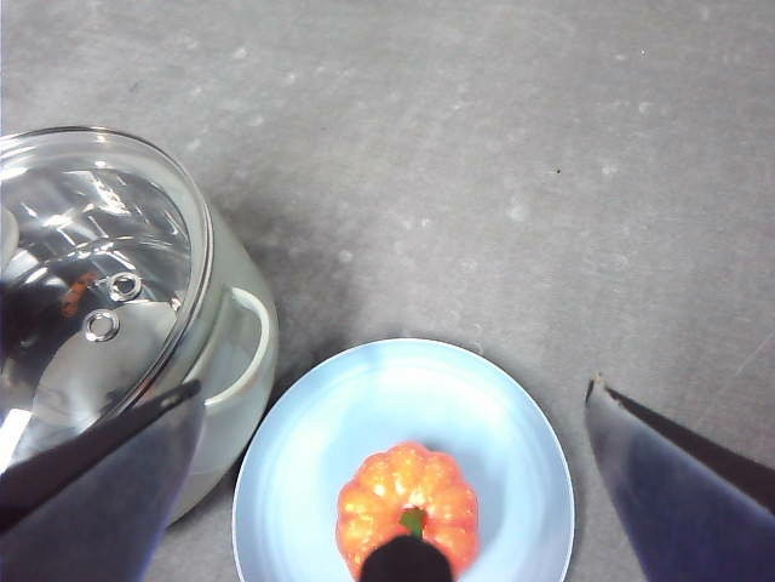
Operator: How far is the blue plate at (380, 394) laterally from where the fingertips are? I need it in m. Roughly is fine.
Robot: 0.01 left
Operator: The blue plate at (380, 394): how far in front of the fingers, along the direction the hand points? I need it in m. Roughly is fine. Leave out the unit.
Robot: 0.21
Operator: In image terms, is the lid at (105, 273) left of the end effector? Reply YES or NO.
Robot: YES.
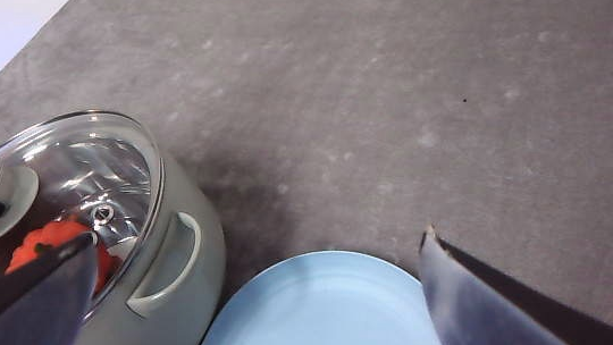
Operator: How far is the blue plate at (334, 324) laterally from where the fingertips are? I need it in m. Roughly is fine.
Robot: 0.06 right
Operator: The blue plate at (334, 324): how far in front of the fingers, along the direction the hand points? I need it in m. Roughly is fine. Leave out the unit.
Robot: 0.21
